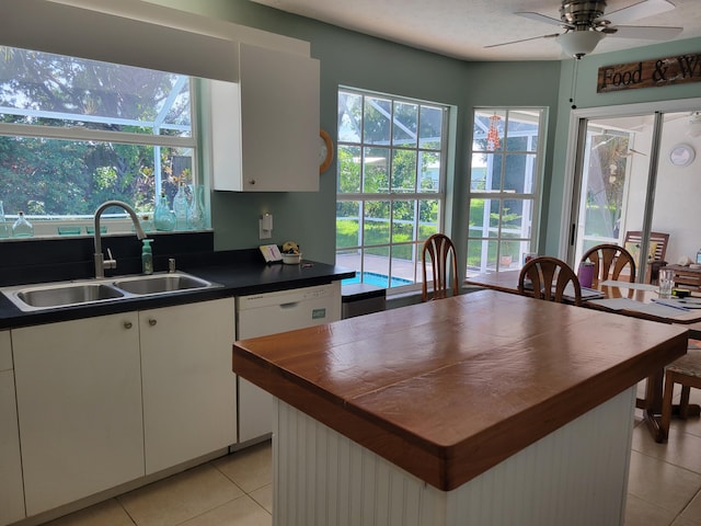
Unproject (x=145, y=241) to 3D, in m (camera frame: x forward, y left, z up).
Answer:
(2.63, 1.07, 0.11)

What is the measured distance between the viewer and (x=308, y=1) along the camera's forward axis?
9.78 ft

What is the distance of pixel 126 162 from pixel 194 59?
2.21 ft

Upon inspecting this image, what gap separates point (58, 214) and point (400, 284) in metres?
2.74

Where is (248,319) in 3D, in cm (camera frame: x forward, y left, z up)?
(249, 51, -28)

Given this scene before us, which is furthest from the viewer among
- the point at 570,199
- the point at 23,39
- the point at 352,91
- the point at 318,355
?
the point at 570,199

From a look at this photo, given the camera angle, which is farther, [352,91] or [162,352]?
[352,91]

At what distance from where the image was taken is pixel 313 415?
1107 mm

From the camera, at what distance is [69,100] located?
2504 millimetres

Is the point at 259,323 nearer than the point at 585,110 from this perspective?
Yes

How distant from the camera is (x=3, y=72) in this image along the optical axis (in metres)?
2.31

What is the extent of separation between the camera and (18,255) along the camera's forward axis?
91.8 inches

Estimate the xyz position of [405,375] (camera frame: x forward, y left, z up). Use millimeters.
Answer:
(1174, -129, -262)

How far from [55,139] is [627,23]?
143 inches

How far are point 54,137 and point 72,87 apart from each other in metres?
0.27

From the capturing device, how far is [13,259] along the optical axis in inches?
91.4

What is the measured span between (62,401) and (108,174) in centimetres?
125

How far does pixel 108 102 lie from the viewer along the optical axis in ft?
8.63

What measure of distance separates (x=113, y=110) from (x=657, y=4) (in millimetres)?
2783

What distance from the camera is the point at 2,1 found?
1.98m

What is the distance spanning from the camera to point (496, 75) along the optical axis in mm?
4555

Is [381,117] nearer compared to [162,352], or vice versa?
[162,352]

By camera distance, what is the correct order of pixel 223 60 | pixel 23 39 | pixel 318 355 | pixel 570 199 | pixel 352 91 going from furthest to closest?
pixel 570 199 → pixel 352 91 → pixel 223 60 → pixel 23 39 → pixel 318 355
